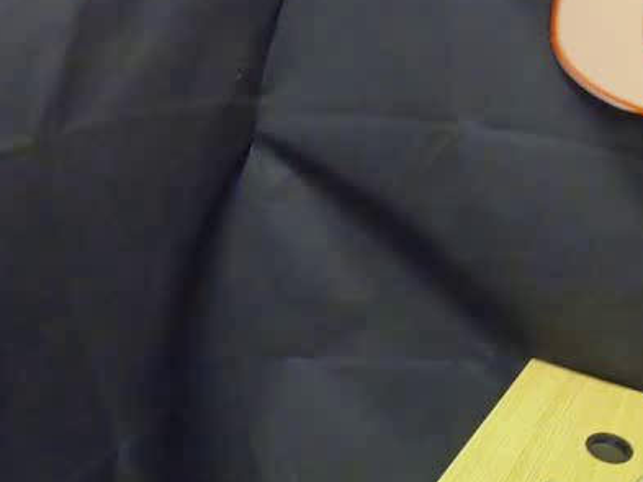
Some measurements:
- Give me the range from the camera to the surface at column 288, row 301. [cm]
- Approx. 73.7 centimeters.
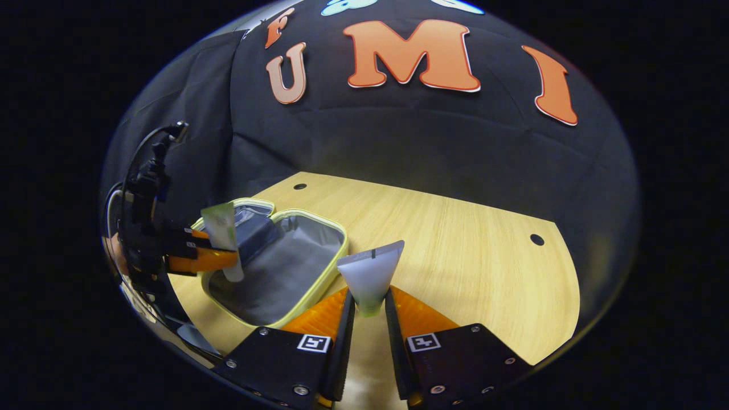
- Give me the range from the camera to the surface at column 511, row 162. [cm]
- Approx. 35.8 centimeters.
